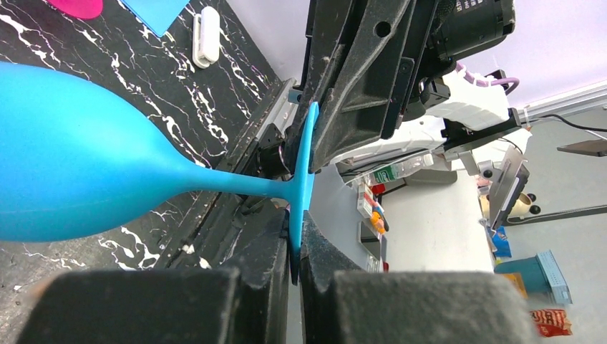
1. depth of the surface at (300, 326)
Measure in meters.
0.568
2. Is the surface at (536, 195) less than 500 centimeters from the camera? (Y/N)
Y
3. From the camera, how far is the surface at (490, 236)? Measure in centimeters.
253.6
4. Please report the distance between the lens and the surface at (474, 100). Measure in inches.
15.3
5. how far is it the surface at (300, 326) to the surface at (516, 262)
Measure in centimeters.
235.3
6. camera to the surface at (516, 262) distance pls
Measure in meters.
2.251
